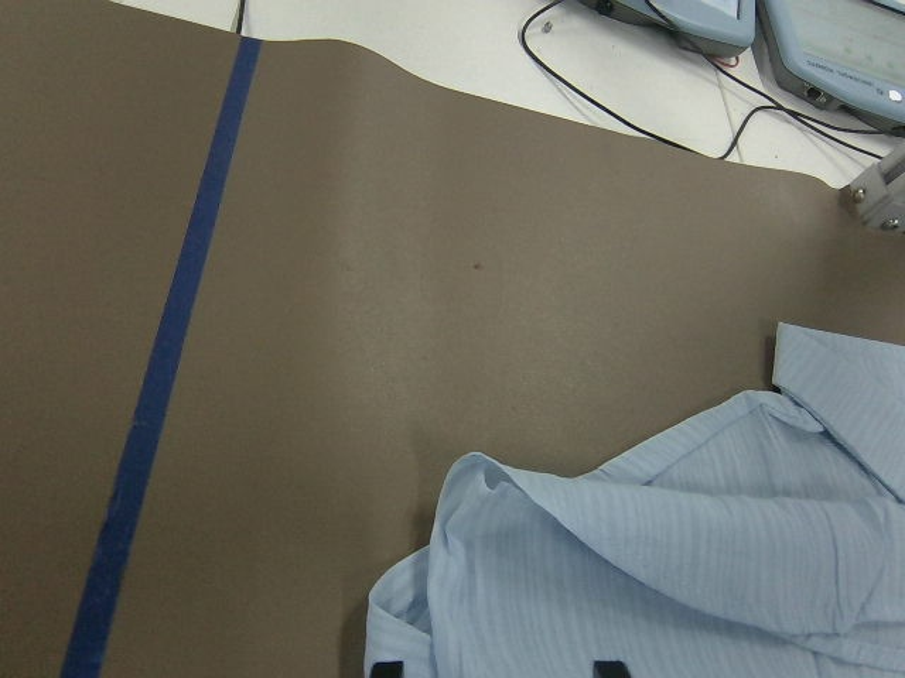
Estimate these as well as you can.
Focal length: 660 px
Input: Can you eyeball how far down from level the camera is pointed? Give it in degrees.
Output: 56
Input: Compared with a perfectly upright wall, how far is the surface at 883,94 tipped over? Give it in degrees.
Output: 89
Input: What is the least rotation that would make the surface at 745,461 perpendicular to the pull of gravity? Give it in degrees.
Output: 2
